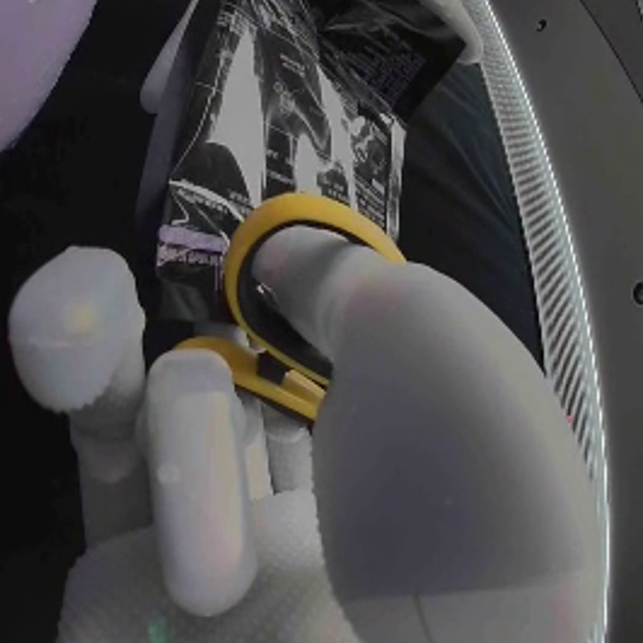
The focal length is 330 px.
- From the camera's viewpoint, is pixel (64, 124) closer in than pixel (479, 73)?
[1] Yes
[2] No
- [1] Yes
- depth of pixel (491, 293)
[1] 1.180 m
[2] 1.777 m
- [1] 1.180 m
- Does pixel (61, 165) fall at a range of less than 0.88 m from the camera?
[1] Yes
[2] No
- [1] Yes
